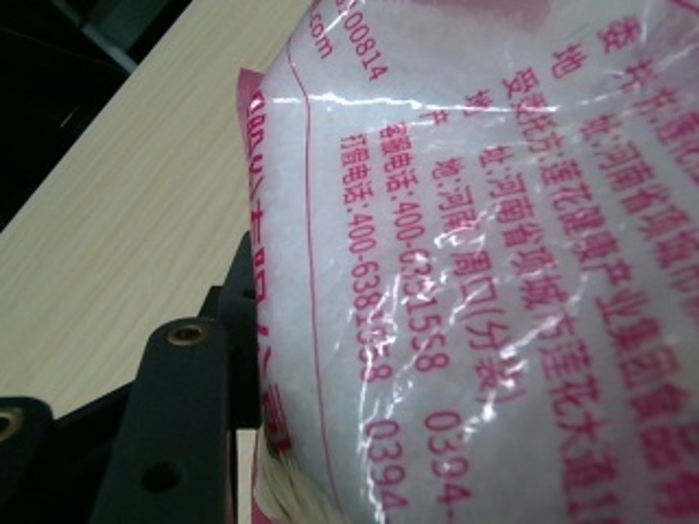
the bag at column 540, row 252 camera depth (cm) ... 7.1
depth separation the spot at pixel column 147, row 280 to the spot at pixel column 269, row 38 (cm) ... 5.1
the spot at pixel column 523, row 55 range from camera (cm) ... 8.3
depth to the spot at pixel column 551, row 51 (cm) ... 8.1
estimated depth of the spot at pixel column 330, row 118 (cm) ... 9.5
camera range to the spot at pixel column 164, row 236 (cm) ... 29.1
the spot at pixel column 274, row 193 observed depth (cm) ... 9.2
